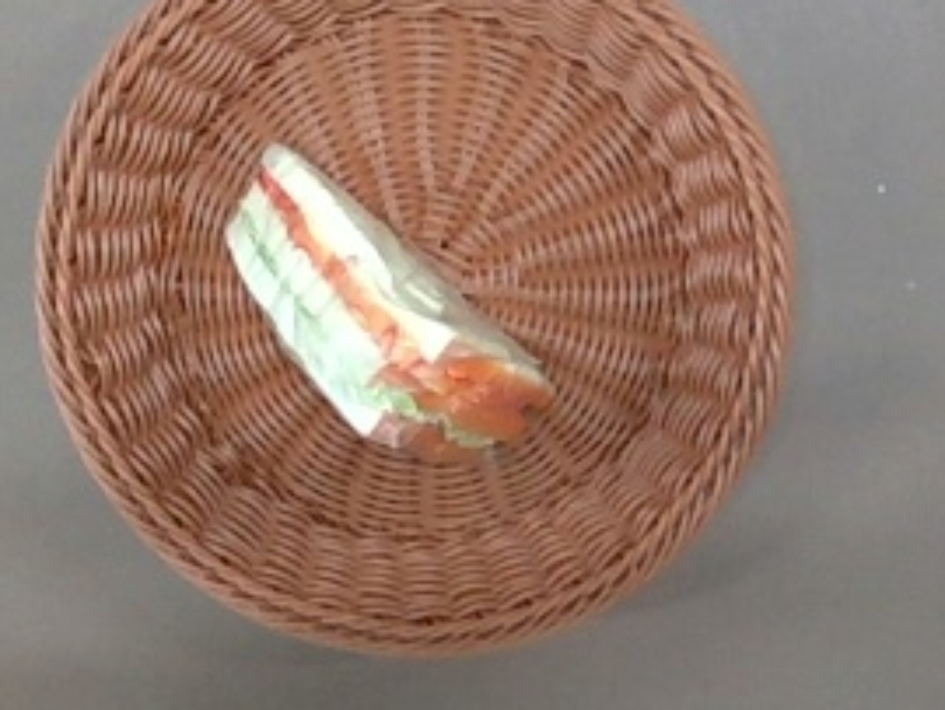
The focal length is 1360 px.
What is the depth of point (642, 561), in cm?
54.5
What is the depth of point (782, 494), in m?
0.595
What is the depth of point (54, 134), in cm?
57.4
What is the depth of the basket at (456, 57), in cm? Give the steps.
Physical size ≈ 29.2 cm
Opposite edges: (40, 276), (789, 276)
Size in pixels = 789 - 40 = 749 px
Depth = focal length · physical size / size in pixels = 1360 · 29.2 / 749 = 53.0 cm
